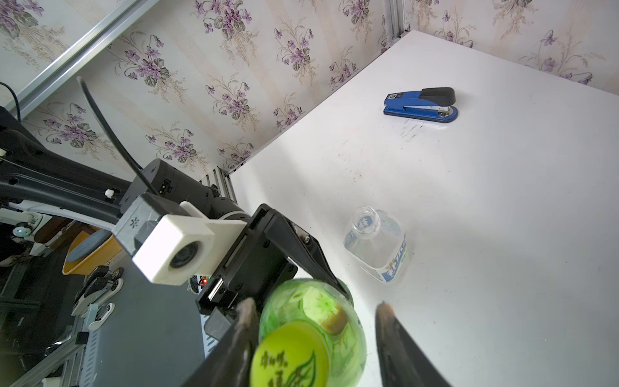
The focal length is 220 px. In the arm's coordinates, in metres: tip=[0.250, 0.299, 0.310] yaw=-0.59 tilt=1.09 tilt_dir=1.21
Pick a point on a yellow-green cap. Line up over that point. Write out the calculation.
Yellow-green cap: pixel (290, 362)
Where the gripper would land: (338, 323)
Gap right in the image ≈ -0.002 m
Gap up in the image ≈ -0.015 m
Image right, in the arm's axes = (cos(yaw), sin(yaw)) = (cos(-0.59), sin(-0.59)) = (0.831, -0.556)
Image up, in the arm's axes = (-sin(yaw), cos(yaw)) = (0.556, 0.831)
Move = gap right × image right + gap up × image up = -0.002 × (0.831, -0.556) + (-0.015) × (0.556, 0.831) = (-0.010, -0.011) m
New position = tip + move = (0.250, 0.299) + (-0.010, -0.011) = (0.240, 0.288) m
Distance to move = √((-0.010)² + (-0.011)²) = 0.015 m
Lined up before moving (within 0.02 m)? 0.015 < 0.02, so yes
